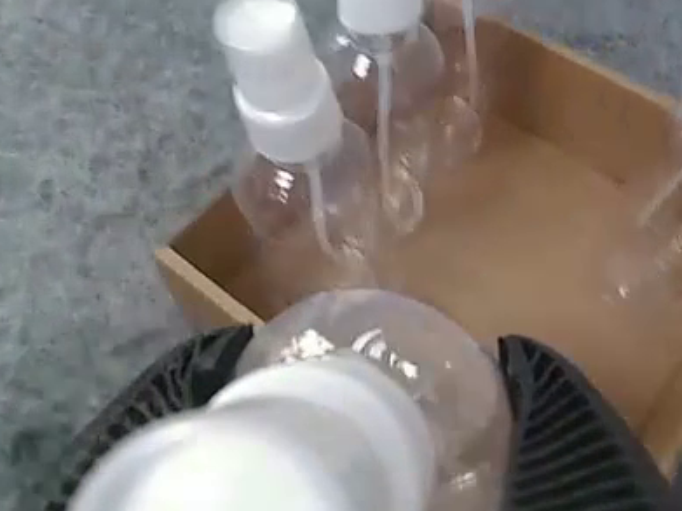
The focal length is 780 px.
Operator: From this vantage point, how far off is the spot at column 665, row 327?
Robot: Approximately 292mm.
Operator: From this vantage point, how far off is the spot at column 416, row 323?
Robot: Approximately 122mm.
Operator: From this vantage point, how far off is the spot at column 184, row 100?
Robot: Approximately 368mm.
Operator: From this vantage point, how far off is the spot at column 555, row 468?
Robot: Approximately 98mm.
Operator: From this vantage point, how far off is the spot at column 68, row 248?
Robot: Approximately 323mm.
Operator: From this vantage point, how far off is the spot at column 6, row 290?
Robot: Approximately 316mm.
